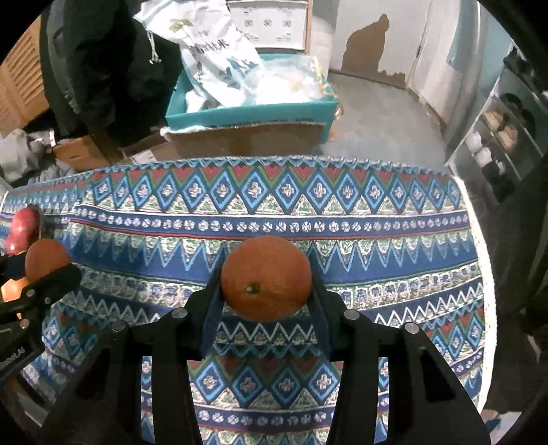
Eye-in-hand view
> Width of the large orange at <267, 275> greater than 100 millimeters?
no
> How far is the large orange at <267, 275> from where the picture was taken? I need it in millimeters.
88 millimeters
